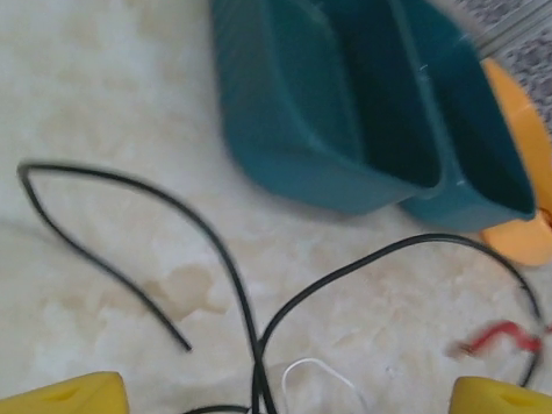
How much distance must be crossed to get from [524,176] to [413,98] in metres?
0.17

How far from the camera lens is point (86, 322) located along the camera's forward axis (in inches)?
7.34

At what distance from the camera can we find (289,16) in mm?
397

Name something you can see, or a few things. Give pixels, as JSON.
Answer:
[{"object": "white strand", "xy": [324, 365]}]

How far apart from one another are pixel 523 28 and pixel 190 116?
70.5 cm

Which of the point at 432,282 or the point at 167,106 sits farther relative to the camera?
the point at 432,282

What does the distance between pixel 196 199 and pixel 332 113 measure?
0.560 feet

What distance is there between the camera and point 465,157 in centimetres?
49.1

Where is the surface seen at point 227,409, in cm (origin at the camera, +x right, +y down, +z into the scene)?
(-2.3, 9.4, 20.8)

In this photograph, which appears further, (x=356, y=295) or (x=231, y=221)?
(x=356, y=295)

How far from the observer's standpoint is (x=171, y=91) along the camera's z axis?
274 mm

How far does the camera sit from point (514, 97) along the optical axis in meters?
0.60

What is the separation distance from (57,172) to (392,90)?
266 millimetres

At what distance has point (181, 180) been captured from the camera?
0.823 ft

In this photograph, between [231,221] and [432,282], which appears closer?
[231,221]

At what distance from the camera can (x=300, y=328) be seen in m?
0.26

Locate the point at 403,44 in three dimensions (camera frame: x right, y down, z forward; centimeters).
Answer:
(10.4, -13.1, 37.5)

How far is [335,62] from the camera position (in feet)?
1.36
